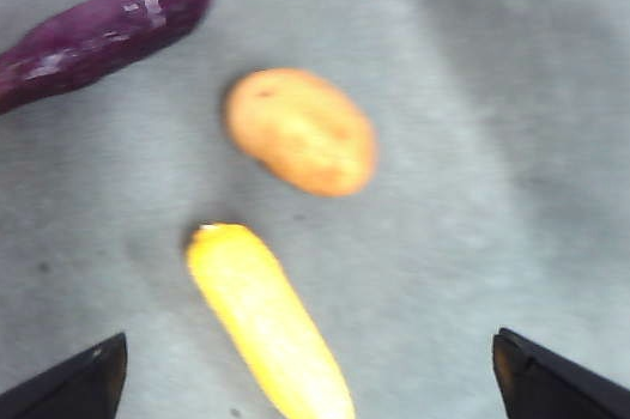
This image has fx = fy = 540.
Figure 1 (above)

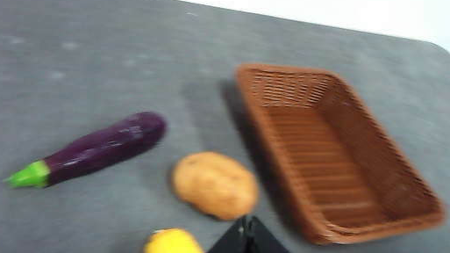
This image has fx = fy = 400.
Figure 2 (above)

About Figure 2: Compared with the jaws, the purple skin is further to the left in the image.
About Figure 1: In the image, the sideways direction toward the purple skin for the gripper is left.
